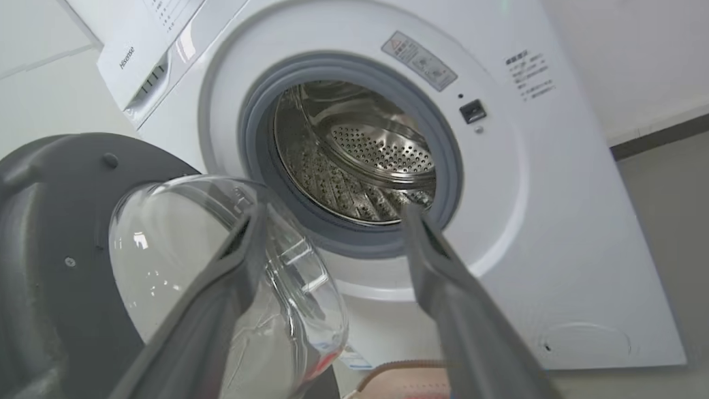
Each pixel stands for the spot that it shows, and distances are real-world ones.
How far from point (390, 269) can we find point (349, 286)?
99 millimetres

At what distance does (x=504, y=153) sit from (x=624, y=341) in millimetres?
336

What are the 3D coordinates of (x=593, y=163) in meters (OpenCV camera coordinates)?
(0.241, -0.037, 0.354)

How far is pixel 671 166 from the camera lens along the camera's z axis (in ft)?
2.547

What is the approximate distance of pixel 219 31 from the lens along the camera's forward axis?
40.7 centimetres

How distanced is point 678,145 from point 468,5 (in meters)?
0.825

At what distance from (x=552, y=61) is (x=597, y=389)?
0.510m

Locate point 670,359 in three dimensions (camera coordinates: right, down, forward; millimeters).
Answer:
(443, 224, 484)

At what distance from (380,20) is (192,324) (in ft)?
1.188

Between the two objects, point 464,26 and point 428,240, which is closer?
point 428,240

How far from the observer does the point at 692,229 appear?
64.0cm

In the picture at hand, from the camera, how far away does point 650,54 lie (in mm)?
755

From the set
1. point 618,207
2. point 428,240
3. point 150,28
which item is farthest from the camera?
point 150,28

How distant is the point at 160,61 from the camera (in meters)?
0.465

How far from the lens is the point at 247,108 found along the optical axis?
477mm

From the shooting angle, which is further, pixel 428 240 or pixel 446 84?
pixel 446 84

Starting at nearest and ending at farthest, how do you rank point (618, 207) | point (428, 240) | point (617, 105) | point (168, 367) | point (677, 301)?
point (168, 367) → point (428, 240) → point (618, 207) → point (677, 301) → point (617, 105)

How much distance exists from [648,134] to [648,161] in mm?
71

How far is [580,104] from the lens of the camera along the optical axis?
326 mm

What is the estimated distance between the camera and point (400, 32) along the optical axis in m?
0.356

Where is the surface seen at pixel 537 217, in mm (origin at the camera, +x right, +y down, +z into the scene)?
(214, 21, 411)

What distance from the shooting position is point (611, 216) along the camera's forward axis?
15.02 inches

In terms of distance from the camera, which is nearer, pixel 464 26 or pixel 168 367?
pixel 168 367
